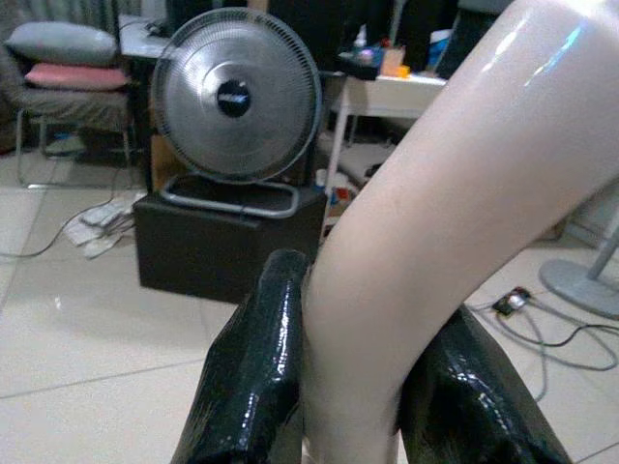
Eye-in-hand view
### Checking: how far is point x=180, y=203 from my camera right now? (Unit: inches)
approximately 41.1 in

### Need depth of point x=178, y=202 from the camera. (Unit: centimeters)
approximately 104.3 cm

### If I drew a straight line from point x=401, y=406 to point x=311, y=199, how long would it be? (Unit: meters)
approximately 1.156 m

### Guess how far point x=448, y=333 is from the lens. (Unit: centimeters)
approximately 6.0 cm

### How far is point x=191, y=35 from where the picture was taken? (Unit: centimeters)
approximately 95.7 cm

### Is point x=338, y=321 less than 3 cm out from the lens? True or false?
false

